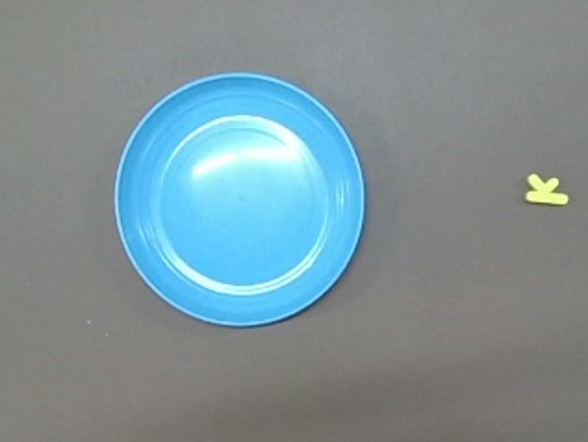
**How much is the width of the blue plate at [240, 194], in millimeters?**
around 196 mm

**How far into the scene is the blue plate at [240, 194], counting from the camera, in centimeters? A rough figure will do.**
around 58 cm

